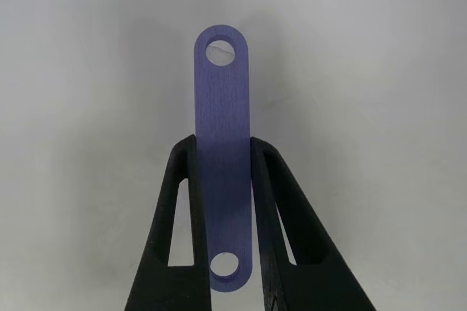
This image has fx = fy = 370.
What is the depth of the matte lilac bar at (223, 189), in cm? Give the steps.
Actual size ≈ 8.9 cm
Edge pixels: (220, 25), (226, 291)
Size in pixels = √((226 - 220)² + (291 - 25)²) = 266 px
Depth = focal length × actual size / size in pixels = 370 × 8.9 / 266 = 12.4 cm
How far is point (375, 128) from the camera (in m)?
0.15
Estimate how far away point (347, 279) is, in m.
0.08
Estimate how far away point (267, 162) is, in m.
0.12
